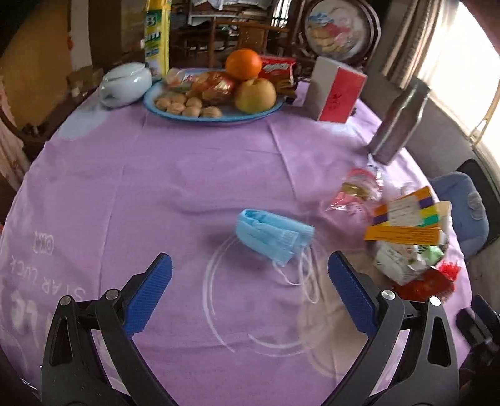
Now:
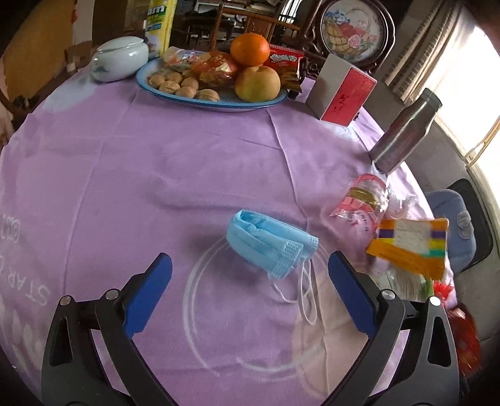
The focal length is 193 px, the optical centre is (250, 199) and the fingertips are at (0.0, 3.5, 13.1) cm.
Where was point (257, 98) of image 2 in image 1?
[255, 109]
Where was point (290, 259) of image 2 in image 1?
[288, 246]
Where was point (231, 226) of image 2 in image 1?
[238, 223]
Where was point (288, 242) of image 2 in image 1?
[285, 231]
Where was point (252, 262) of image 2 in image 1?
[258, 251]
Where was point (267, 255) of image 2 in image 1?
[269, 245]
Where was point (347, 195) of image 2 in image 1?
[340, 190]
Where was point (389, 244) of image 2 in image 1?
[385, 229]
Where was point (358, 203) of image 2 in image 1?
[349, 197]
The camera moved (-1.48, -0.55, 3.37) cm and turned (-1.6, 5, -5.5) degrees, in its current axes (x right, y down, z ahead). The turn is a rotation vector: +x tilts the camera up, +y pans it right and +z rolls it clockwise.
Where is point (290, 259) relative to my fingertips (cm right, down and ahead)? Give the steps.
In image 1: (288, 246)
Lens distortion: small
With the camera's turn undone = (288, 246) rotated by (1.6, -5, 5.5) degrees = (266, 242)
Parallax in x = 266 - 290 = -24 px
Pixels from centre = 266 - 250 = 16 px
Depth = (focal length * move right - pixels from centre * move ahead) / parallax = (193 * (-1.48) - 16 * 3.37) / (-24) = (-285.64 - 53.92) / (-24) = -339.56 / (-24) = 14.1 cm
Right of the camera ≈ 3.1 cm
Down from the camera ≈ 4.6 cm
From the fingertips = (right, down, depth) - fingertips = (3.1, 4.6, 14.1) - (0.0, 3.5, 13.1) = (3.1, 1.1, 1.0) cm
If I closed now, would that point be between the fingertips? maybe
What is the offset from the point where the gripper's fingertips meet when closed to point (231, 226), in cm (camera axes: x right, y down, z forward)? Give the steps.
In image 1: (238, 223)
Lens distortion: small
With the camera's turn undone = (238, 223) rotated by (1.6, -5, 5.5) degrees = (219, 216)
Parallax in x = 219 - 231 = -12 px
Pixels from centre = 219 - 250 = -31 px
Depth = (focal length * move right - pixels from centre * move ahead) / parallax = (193 * (-1.48) - (-31) * 3.37) / (-12) = (-285.64 - (-104.47)) / (-12) = -181.17 / (-12) = 15.1 cm
Right of the camera = (x - centre x) * depth / focal length = (231 - 250) * 15.1 / 193 = -1.5 cm
Down from the camera = (y - centre y) * depth / focal length = (226 - 199) * 15.1 / 193 = 2.1 cm
From the fingertips = (right, down, depth) - fingertips = (-1.5, 2.1, 15.1) - (0.0, 3.5, 13.1) = (-1.5, -1.4, 2.0) cm
If I closed now, would that point be between the fingertips? no
